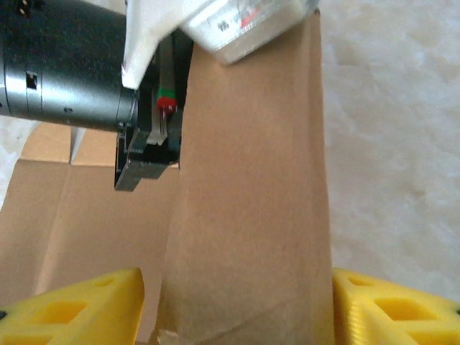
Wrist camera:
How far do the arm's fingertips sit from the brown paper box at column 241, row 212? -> The brown paper box at column 241, row 212 is located 1.1 in from the end effector's fingertips.
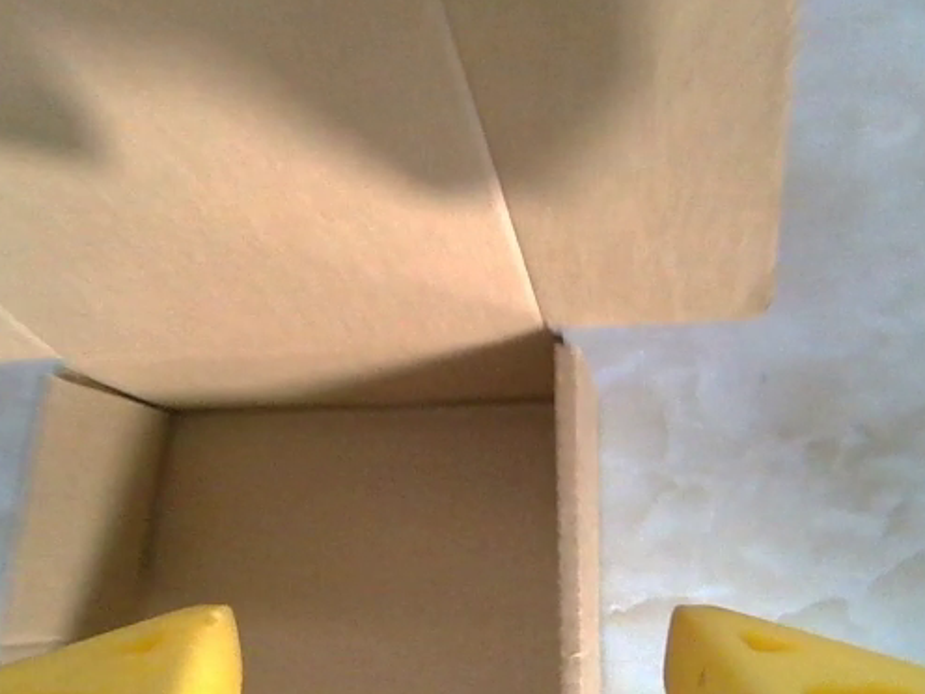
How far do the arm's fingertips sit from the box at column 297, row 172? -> The box at column 297, row 172 is located 3.3 in from the end effector's fingertips.
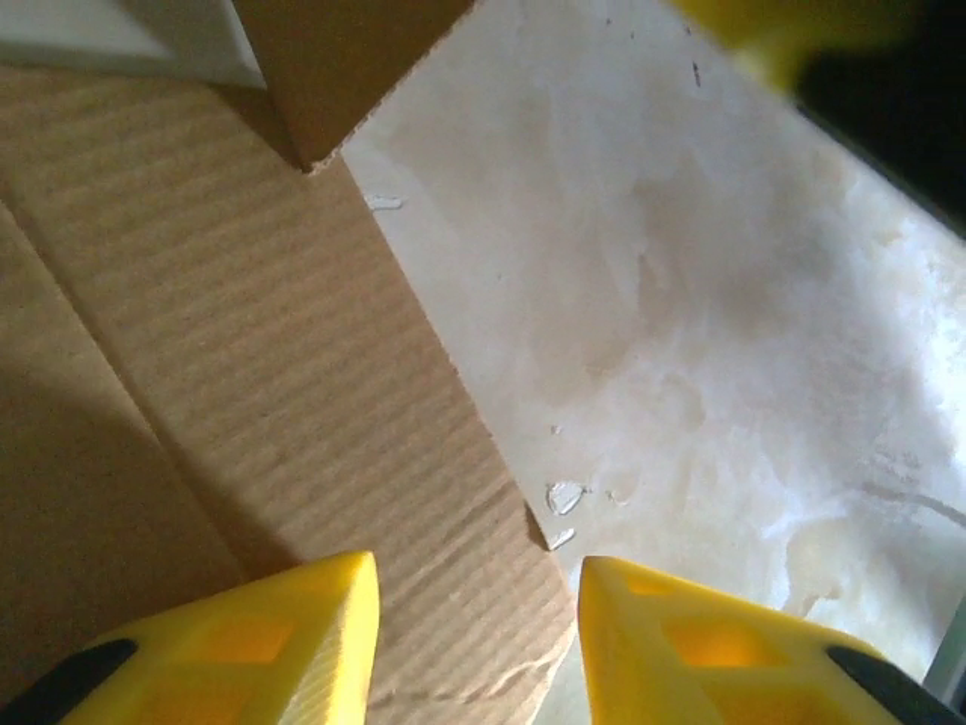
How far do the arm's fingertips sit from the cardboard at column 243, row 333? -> The cardboard at column 243, row 333 is located 2.1 in from the end effector's fingertips.
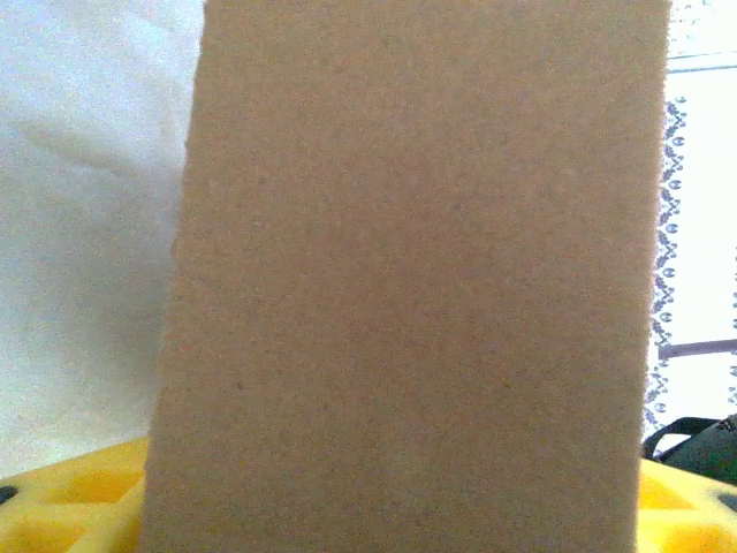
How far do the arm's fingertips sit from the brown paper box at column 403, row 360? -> The brown paper box is located 2.1 in from the end effector's fingertips.
